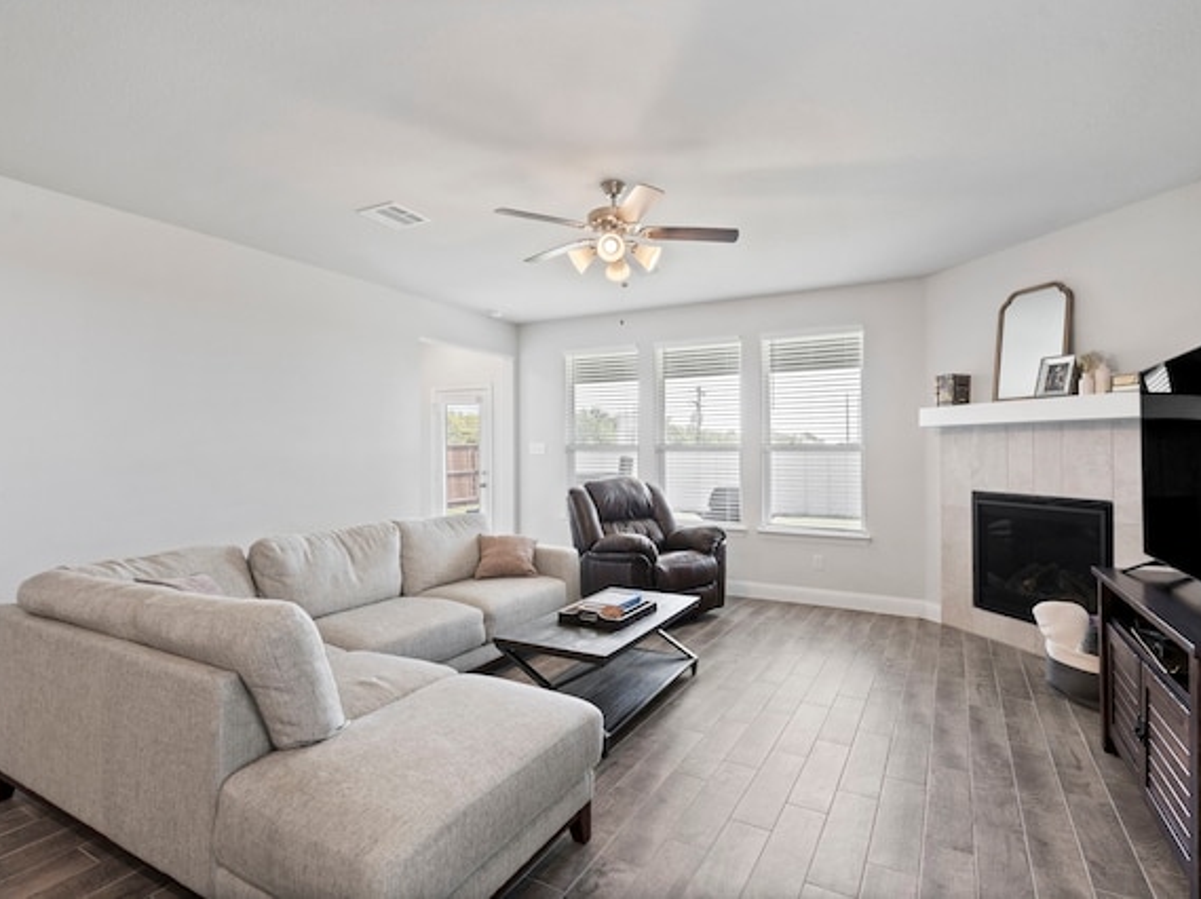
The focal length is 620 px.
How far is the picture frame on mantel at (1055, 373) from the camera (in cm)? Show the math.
Edges: (1036, 379), (1077, 379)
Physical span ≈ 24.5 cm
Apparent span = 1077 - 1036 = 41 px
Depth = focal length * physical span / apparent span = 620 * 24.5 / 41 = 370.5 cm
